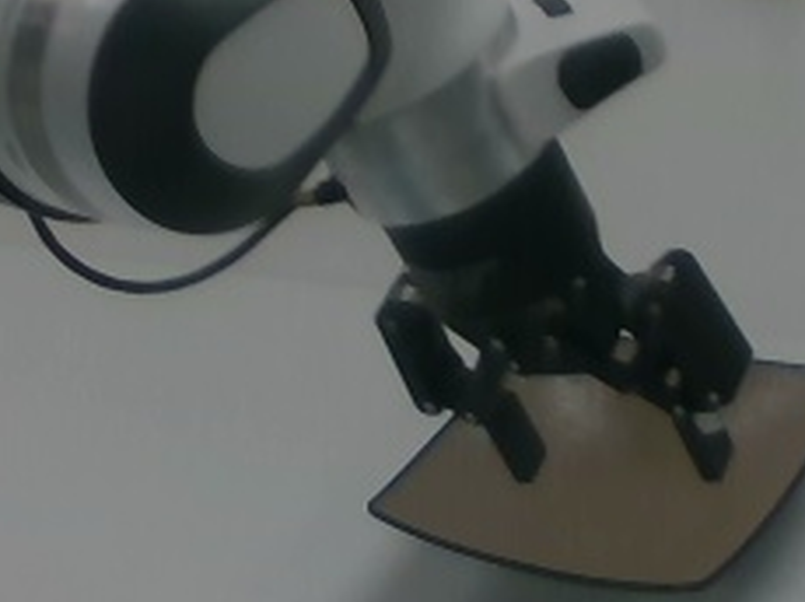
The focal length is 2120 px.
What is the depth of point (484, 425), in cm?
89.3
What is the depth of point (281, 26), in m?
0.664
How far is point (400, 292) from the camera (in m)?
0.869
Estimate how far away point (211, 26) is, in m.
0.651
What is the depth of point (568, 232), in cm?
79.4
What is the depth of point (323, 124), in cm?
68.2
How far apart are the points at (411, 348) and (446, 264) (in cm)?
9.1
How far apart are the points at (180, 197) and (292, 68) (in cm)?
5.4
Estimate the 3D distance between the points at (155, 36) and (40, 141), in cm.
5.8
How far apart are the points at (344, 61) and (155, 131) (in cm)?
6.9
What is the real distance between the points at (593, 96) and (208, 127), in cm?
16.7
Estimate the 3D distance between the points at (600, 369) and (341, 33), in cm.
20.1
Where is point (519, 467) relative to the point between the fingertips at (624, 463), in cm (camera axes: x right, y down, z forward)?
-4.4, 0.2, 1.3
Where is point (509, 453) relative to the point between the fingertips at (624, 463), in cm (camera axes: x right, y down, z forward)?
-4.9, -0.4, 0.8
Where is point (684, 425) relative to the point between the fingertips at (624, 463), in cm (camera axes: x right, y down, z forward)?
2.0, -1.7, -5.2
